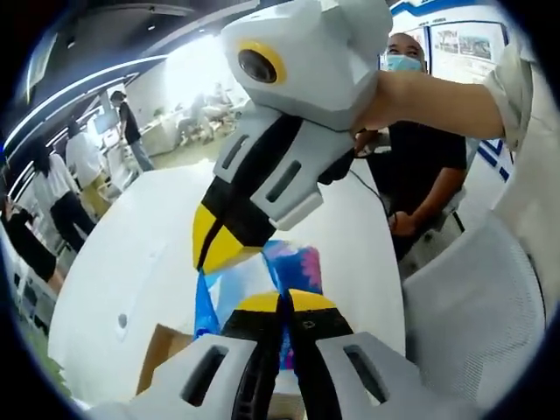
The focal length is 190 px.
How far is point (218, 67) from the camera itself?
3.259 m

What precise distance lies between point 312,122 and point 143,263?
1.747ft

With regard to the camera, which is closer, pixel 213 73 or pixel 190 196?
pixel 190 196

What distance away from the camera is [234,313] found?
75 mm

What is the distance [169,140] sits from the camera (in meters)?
3.118

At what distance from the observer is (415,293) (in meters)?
0.250

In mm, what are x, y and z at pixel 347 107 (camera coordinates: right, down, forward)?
(27, -45, 70)

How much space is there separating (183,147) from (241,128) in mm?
4094

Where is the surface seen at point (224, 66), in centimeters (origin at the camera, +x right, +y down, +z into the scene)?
(-149.2, -338.9, 327.1)

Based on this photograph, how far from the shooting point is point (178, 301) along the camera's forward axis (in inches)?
12.01

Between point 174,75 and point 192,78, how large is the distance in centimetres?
55.5

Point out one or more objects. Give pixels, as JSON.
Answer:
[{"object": "blue plastic packet", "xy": [262, 276]}]

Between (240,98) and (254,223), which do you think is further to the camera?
(240,98)

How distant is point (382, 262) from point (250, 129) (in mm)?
350

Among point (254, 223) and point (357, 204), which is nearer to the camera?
point (254, 223)

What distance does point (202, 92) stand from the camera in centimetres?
316.8

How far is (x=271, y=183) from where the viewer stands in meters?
0.102

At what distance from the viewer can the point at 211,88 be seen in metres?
3.116
